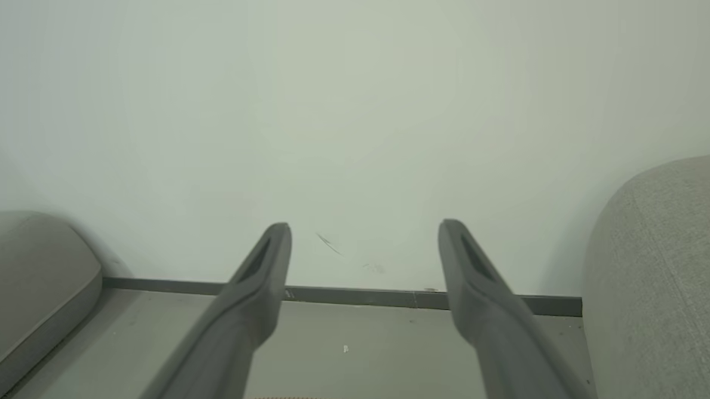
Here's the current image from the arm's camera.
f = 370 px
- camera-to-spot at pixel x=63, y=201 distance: 35 inches
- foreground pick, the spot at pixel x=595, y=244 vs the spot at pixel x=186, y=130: The spot at pixel x=595, y=244
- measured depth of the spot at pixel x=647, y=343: 11 inches
